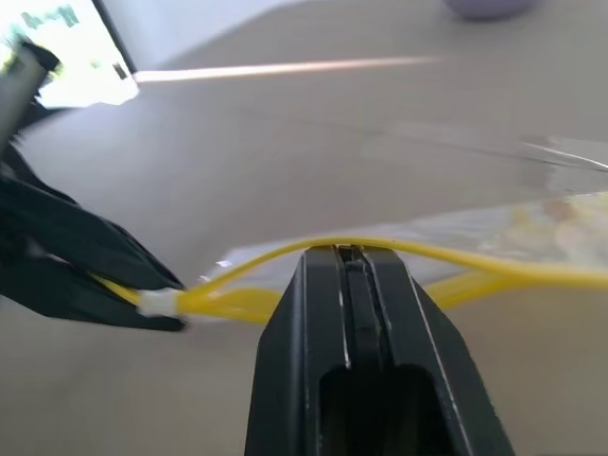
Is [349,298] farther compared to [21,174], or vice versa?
[21,174]

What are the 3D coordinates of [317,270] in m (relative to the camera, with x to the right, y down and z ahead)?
(0.003, 0.008, 0.076)

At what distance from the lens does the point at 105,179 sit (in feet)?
1.311

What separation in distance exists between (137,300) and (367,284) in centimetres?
8.9

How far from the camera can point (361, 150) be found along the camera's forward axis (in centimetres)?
31.6

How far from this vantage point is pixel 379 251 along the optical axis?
8.3 cm

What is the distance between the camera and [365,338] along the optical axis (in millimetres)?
64

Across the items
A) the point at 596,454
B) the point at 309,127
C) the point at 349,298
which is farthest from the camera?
the point at 309,127

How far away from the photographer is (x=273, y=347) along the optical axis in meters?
0.065

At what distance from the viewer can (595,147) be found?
0.809 feet

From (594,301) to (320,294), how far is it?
15.3 cm

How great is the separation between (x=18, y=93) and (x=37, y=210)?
1.60 inches

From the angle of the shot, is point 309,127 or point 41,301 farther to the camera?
point 309,127

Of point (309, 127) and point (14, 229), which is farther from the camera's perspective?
point (309, 127)

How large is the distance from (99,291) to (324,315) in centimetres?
10.0

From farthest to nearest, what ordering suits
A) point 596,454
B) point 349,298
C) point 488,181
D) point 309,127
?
1. point 309,127
2. point 488,181
3. point 596,454
4. point 349,298

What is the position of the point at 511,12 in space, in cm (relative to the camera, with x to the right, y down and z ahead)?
(22.2, -23.0, 43.6)

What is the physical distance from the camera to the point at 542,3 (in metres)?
0.454

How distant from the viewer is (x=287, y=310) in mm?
71

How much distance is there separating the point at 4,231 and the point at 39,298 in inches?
1.03

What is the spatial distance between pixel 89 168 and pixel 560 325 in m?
0.438

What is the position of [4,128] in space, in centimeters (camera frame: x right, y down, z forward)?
(-10.2, -3.4, 13.9)

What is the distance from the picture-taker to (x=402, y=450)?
62 mm
